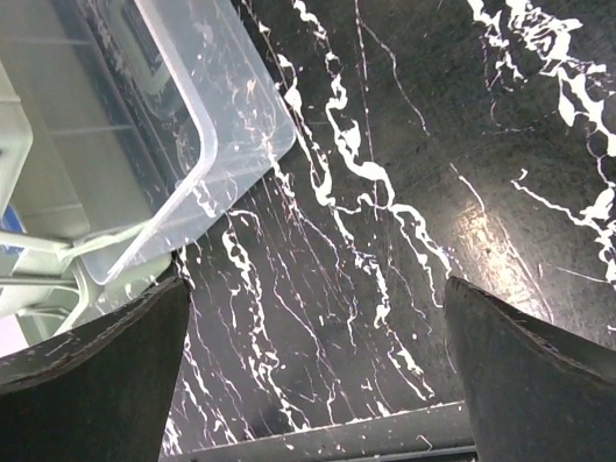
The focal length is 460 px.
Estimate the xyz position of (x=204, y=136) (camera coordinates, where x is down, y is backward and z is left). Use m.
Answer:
(-0.055, -0.266, 0.060)

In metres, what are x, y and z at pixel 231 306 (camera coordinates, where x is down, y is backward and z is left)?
(0.076, -0.460, 0.077)

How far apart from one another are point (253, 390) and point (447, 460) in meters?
0.209

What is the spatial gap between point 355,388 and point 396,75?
0.807 ft

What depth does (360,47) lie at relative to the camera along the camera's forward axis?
0.306 meters

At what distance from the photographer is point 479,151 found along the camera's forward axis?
0.269 meters

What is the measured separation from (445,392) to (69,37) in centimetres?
51.1

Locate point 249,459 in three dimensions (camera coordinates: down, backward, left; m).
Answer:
(0.255, -0.508, 0.065)

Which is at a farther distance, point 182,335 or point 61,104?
point 61,104

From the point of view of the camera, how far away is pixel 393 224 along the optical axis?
0.319 meters

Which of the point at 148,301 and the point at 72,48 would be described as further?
the point at 72,48

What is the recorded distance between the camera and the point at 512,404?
96 mm

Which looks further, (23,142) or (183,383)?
(183,383)

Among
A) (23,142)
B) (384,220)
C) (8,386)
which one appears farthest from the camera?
(384,220)

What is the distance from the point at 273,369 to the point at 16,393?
39.0cm

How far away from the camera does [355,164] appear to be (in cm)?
32.8

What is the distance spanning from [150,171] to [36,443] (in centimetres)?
44.5

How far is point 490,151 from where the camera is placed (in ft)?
0.868

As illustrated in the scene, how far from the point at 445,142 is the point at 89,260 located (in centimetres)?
30.6

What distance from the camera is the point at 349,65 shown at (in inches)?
12.35

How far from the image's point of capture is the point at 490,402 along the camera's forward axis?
0.108m

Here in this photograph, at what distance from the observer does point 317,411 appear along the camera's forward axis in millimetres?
412

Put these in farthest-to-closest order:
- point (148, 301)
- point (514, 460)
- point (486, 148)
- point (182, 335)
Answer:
point (486, 148) → point (182, 335) → point (148, 301) → point (514, 460)
